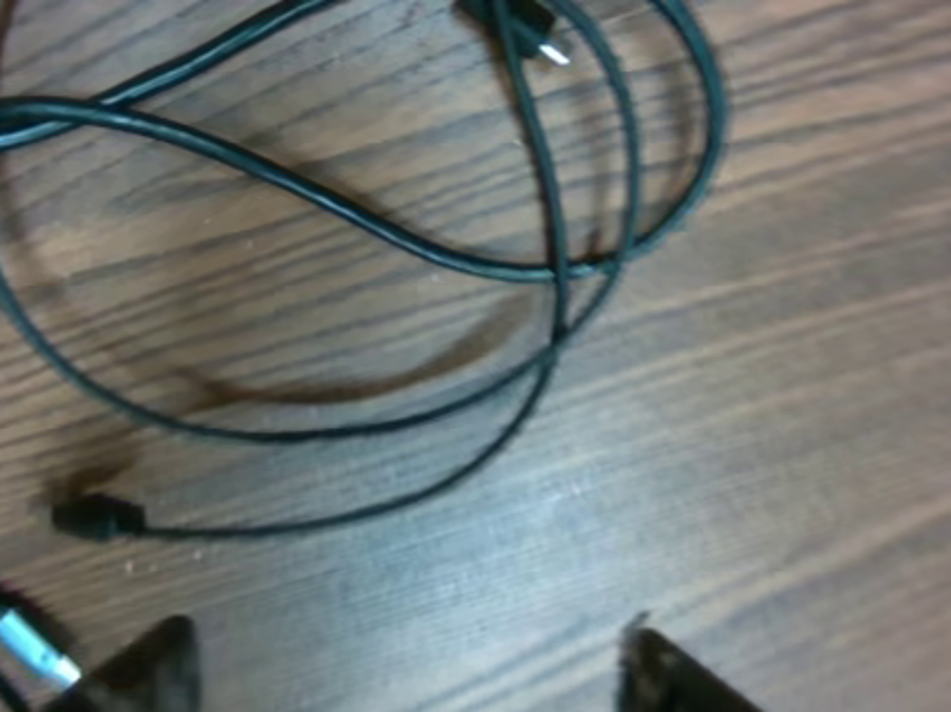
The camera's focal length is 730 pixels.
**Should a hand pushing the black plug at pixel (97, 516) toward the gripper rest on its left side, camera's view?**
yes

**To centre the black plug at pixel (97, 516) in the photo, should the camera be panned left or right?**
left

